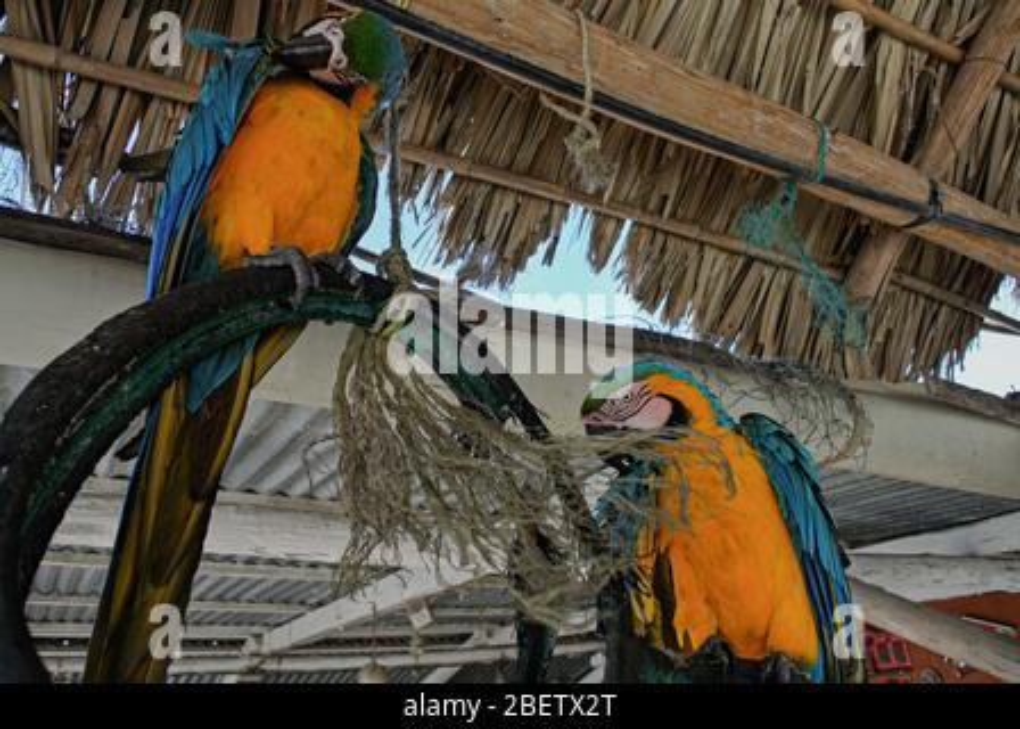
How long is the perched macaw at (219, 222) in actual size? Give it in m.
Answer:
around 0.77 metres
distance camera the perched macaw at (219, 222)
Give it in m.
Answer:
Approximately 1.58 metres.
